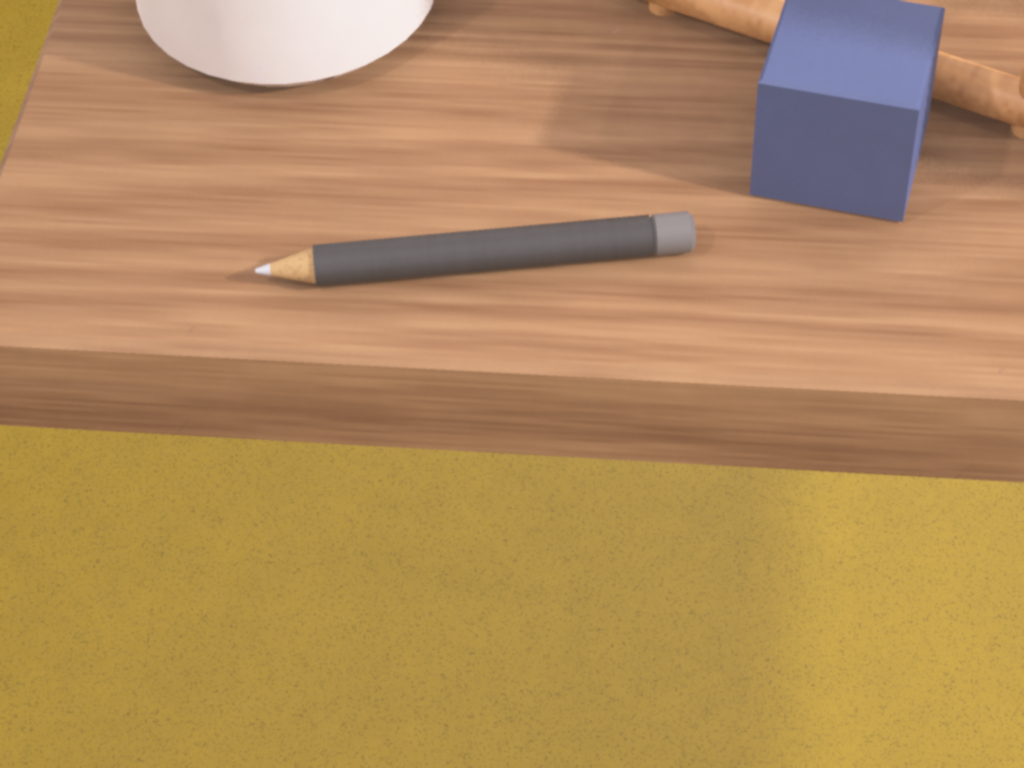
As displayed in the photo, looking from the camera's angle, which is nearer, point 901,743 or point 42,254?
point 42,254

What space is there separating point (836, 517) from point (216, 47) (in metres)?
1.02

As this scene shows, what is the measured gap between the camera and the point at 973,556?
144.3cm

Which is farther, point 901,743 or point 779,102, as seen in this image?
point 901,743

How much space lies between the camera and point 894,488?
58.33 inches

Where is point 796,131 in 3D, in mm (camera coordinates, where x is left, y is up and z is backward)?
(-60, 53, -463)

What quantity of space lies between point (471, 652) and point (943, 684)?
0.30 metres

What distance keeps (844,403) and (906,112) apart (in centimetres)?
6.1

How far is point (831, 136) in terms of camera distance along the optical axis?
46.1 centimetres

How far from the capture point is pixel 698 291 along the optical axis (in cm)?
46.3

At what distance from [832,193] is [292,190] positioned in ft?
0.39

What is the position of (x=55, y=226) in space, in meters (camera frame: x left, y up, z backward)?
(0.099, 0.034, -0.481)

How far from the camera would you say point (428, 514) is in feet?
4.85

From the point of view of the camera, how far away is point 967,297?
0.46 metres

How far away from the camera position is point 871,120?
455 mm

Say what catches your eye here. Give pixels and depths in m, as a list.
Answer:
- block (845, 104): 0.454 m

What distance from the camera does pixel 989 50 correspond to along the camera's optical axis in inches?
20.10
